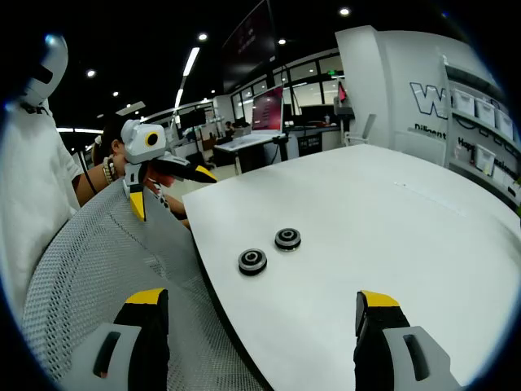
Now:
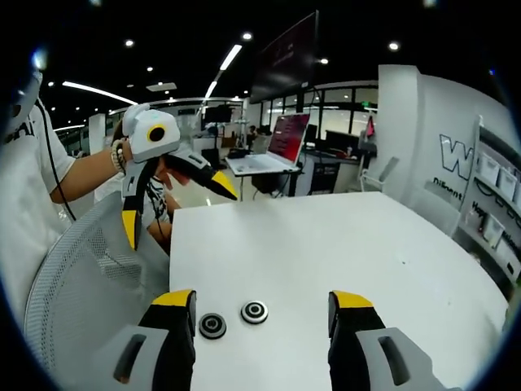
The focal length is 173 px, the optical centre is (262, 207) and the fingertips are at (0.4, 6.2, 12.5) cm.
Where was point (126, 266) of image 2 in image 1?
[141, 241]
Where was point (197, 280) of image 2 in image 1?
[220, 240]
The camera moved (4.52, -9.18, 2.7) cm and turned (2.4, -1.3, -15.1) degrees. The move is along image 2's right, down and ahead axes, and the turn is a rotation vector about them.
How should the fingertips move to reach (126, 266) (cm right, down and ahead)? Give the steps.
In image 1: (141, 241)
Lens distortion: too large to triangulate
Depth by eye: about 21.7 cm
Right of the camera: about -23.5 cm
Down from the camera: about 10.3 cm
Offset = (right, down, depth) - fingertips = (-23.5, 10.3, 21.7) - (0.4, 6.2, 12.5) = (-23.9, 4.1, 9.2) cm
Would closing now pinch that exact spot? no
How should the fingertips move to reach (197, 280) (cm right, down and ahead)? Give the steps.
In image 1: (220, 240)
Lens distortion: too large to triangulate
Depth by eye: about 30.1 cm
Right of the camera: about -12.8 cm
Down from the camera: about 14.4 cm
Offset = (right, down, depth) - fingertips = (-12.8, 14.4, 30.1) - (0.4, 6.2, 12.5) = (-13.2, 8.2, 17.6) cm
Would closing now pinch that exact spot? no
